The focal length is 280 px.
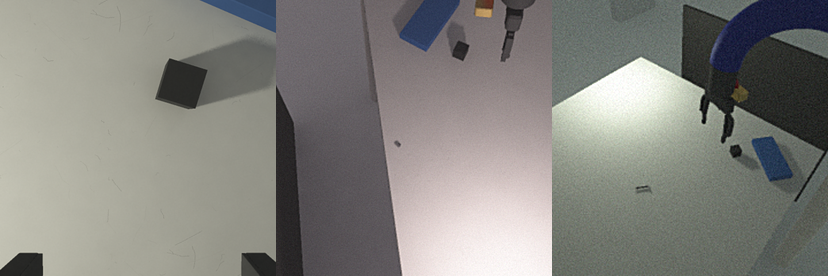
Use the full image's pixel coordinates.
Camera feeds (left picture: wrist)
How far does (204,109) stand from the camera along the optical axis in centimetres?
22.8

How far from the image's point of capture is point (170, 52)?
224 millimetres

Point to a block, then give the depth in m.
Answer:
[181, 84], 0.198 m

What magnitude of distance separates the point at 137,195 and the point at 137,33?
0.132 m

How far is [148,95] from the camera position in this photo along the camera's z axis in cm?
22.7

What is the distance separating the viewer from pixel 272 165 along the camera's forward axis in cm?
23.2

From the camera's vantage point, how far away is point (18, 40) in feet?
0.729

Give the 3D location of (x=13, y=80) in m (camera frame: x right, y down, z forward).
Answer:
(-0.100, -0.046, 0.225)

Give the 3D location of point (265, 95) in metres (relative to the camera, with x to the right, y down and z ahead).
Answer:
(0.104, -0.035, 0.227)

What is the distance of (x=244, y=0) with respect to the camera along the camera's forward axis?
0.201 meters

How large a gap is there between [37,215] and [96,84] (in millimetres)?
120

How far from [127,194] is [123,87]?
0.088 meters

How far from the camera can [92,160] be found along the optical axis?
9.09 inches

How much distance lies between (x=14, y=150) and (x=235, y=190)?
186mm

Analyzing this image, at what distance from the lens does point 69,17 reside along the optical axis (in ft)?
0.725
